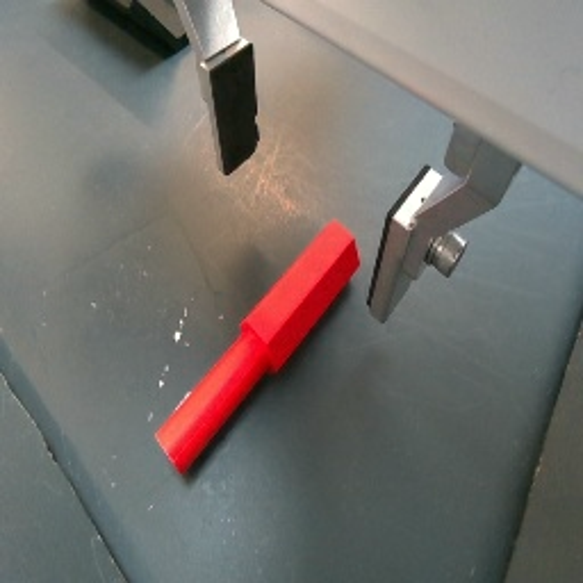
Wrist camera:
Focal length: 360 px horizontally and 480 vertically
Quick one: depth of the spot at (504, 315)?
16.2 cm
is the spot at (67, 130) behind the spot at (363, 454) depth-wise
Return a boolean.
True
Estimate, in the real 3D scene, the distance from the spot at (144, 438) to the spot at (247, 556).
5.3 cm
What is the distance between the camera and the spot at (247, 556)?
12.3 cm
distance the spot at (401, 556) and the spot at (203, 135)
19.3 cm
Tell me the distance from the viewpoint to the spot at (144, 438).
14.0 cm
